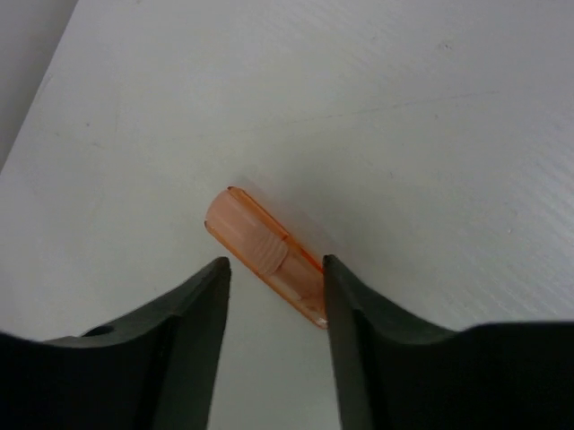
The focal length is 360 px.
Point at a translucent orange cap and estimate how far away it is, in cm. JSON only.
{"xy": [244, 227], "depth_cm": 16.8}
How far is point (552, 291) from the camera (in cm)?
12.2
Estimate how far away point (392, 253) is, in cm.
14.8
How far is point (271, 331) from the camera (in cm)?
17.4
